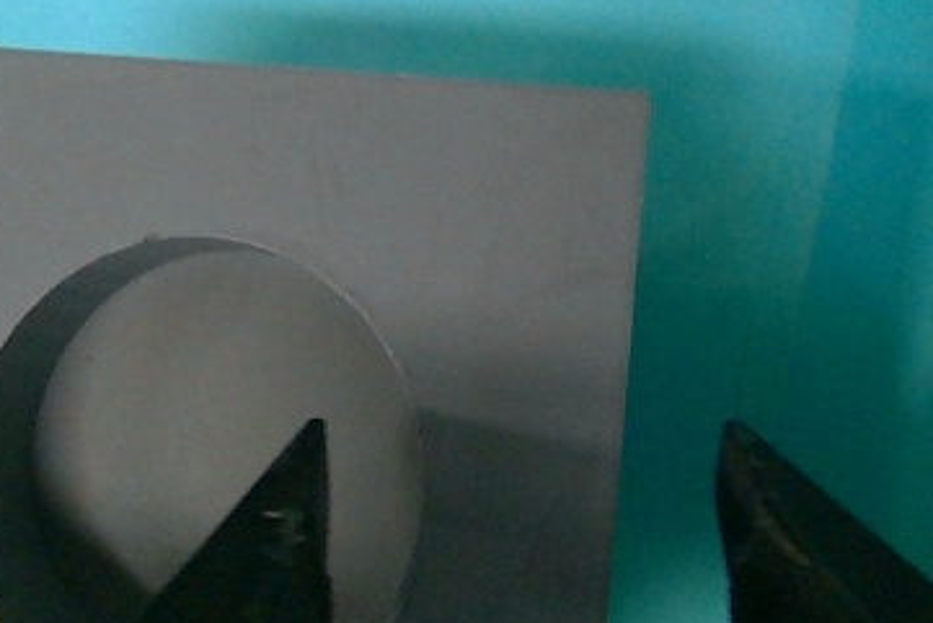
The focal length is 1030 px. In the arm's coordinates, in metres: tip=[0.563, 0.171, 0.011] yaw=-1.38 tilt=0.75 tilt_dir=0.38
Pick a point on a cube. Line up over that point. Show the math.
Cube: at (213, 358)
Spot straight below the gripper: (501, 444)
Error right in the image ≈ -0.034 m
Error up in the image ≈ 0.010 m
Image right, in the arm's axes = (cos(yaw), sin(yaw)) = (cos(-1.38), sin(-1.38)) = (0.190, -0.982)
Image up, in the arm's axes = (-sin(yaw), cos(yaw)) = (0.982, 0.190)
Move = error right × image right + error up × image up = -0.034 × (0.190, -0.982) + 0.010 × (0.982, 0.190) = (0.003, 0.035) m
Target = tip + move = (0.563, 0.171) + (0.003, 0.035) = (0.566, 0.206) m
Distance to move = √(0.003² + 0.035²) = 0.035 m
Already lined up (within 0.02 m)? 0.035 ≥ 0.02, so no
